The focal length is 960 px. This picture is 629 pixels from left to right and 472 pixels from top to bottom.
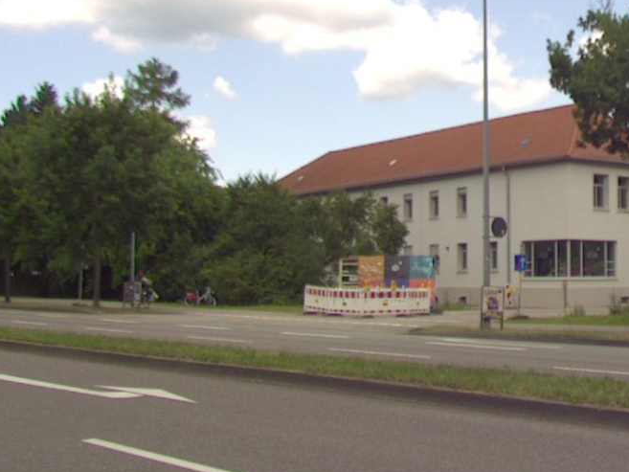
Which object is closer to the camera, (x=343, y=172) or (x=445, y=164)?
(x=445, y=164)

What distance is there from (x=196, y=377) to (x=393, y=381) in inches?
136

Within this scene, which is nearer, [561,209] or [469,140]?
[561,209]

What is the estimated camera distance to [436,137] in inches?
2862

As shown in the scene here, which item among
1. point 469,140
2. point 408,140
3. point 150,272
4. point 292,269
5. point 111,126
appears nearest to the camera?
point 111,126

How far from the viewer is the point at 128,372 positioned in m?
13.9

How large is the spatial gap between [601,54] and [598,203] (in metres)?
34.0

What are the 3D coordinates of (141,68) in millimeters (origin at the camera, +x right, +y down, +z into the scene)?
(-12558, -12279, 77123)

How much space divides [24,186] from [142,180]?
19.9 ft

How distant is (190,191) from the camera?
59.6m

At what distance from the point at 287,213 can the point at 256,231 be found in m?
1.98

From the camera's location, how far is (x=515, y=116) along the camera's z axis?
6587cm

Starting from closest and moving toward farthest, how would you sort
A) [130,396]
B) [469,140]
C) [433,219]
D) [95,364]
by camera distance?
1. [130,396]
2. [95,364]
3. [433,219]
4. [469,140]

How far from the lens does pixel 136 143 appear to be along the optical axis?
45.5m

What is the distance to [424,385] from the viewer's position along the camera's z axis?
9.84 m

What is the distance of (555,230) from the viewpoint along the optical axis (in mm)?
52617

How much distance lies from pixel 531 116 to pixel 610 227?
508 inches

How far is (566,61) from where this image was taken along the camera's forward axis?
74.6ft

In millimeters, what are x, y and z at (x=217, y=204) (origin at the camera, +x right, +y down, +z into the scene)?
(-5769, -1924, 62986)

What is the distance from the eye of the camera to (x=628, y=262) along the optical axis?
54.3 metres

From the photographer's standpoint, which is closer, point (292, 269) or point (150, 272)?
point (292, 269)

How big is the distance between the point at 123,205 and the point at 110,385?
32360 mm

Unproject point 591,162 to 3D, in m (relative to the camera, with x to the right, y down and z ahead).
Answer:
(15.53, -4.11, 52.40)
